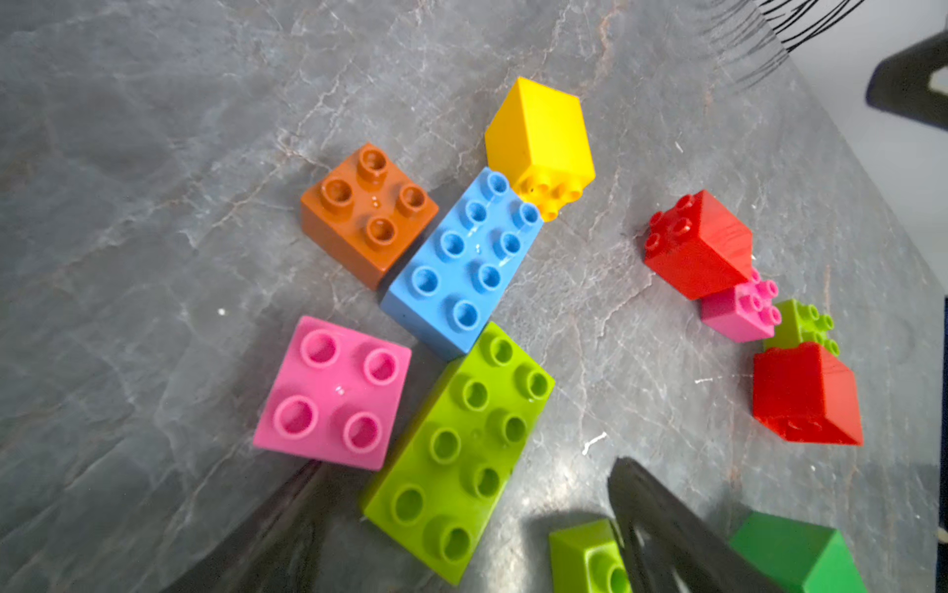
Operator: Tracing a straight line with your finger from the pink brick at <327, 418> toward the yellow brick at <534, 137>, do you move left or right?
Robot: right
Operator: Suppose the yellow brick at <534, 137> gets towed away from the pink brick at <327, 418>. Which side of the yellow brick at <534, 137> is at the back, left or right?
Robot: left
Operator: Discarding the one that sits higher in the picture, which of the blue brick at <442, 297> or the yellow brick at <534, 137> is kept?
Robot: the blue brick
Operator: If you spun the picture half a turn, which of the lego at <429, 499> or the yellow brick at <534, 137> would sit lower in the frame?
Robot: the yellow brick
